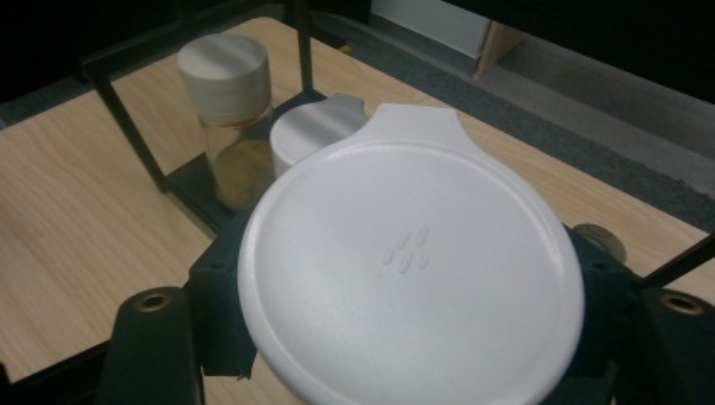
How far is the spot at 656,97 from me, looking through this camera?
1617 mm.
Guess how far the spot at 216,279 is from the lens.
Roughly 72 mm from the viewpoint.
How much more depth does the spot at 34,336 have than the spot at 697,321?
Approximately 224 mm.
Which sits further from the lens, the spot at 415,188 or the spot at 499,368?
The spot at 415,188 is deeper.
